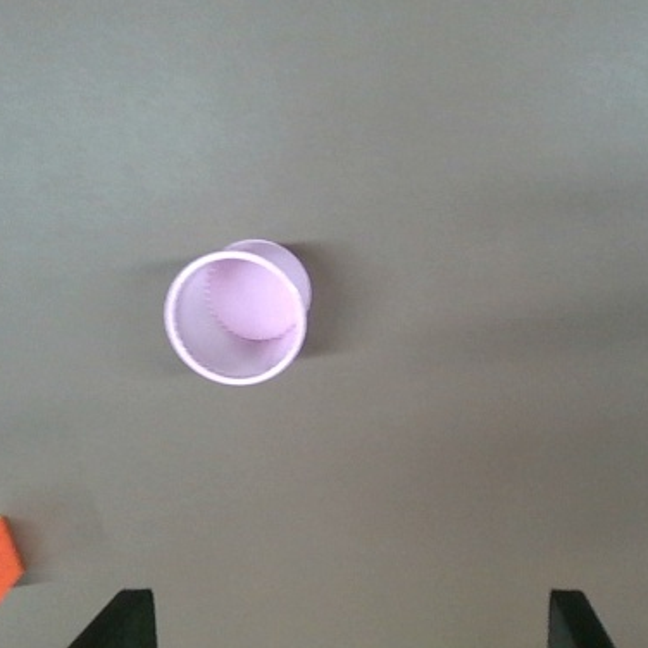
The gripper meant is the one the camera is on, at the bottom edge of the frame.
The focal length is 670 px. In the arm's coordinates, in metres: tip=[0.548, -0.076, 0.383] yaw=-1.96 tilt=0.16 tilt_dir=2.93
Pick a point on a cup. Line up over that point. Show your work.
Cup: at (238, 304)
Where the gripper would land: (367, 338)
Offset right in the picture ≈ -0.099 m
Offset up in the picture ≈ 0.033 m
Picture right, in the arm's axes = (cos(yaw), sin(yaw)) = (cos(-1.96), sin(-1.96)) = (-0.379, -0.925)
Picture up, in the arm's axes = (-sin(yaw), cos(yaw)) = (0.925, -0.379)
Move = offset right × picture right + offset up × picture up = -0.099 × (-0.379, -0.925) + 0.033 × (0.925, -0.379) = (0.068, 0.079) m
New position = tip + move = (0.548, -0.076) + (0.068, 0.079) = (0.616, 0.003) m
Distance to move = √(0.068² + 0.079²) = 0.104 m
Lined up before the move (within 0.02 m)? 0.104 ≥ 0.02, so no
